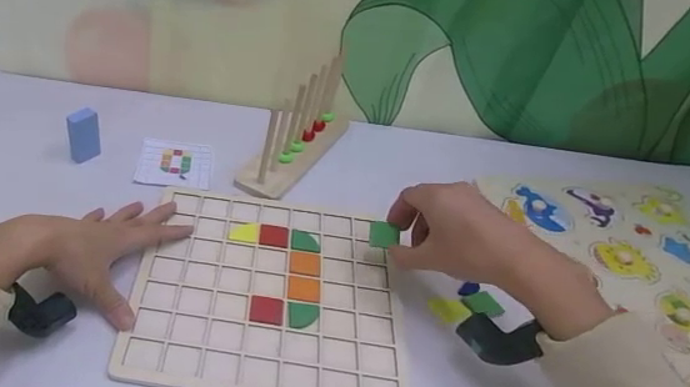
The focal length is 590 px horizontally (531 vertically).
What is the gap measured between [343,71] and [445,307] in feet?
1.024

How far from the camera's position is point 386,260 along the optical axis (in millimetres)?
554

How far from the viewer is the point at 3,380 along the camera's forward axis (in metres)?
0.386

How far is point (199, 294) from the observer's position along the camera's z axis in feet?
1.574

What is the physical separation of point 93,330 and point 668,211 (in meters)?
0.585

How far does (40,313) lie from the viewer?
0.394m

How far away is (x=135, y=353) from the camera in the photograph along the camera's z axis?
1.400 feet

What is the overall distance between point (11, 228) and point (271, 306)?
0.219 m

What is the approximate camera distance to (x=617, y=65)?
704 millimetres

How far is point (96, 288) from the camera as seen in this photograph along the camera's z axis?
42.8 cm

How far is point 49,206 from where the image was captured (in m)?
0.507

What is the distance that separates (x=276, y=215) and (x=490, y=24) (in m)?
0.317

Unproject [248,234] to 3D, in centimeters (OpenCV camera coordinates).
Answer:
(-8.8, 4.2, 54.1)

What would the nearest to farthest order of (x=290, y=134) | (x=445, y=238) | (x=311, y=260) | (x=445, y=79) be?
(x=445, y=238) < (x=311, y=260) < (x=290, y=134) < (x=445, y=79)

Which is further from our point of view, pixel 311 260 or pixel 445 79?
pixel 445 79

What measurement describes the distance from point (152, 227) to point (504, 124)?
1.492 ft

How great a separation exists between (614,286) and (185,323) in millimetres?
385

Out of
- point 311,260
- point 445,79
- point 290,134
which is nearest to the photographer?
point 311,260

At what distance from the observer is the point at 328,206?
59.9 centimetres

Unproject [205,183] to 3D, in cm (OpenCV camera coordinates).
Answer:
(-14.0, -1.1, 58.6)

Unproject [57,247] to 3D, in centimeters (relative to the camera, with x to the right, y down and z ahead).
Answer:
(-20.5, 4.5, 39.5)

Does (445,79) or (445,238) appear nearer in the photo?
(445,238)
